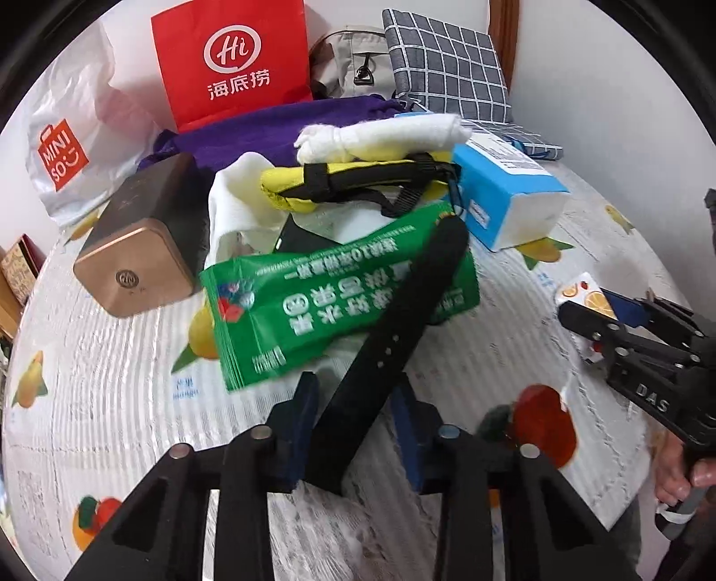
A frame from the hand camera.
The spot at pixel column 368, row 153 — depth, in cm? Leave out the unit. 11.2
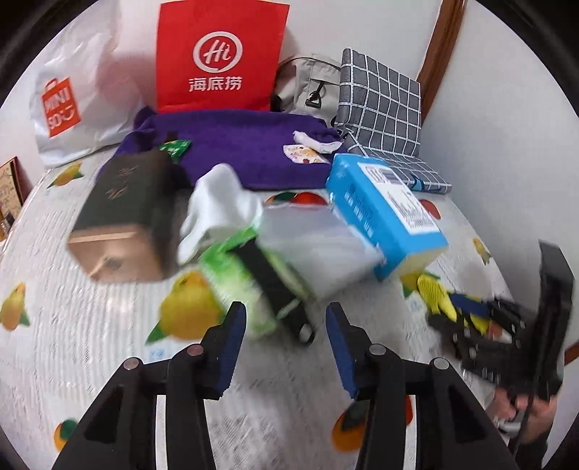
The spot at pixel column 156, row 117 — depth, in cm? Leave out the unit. 30.3
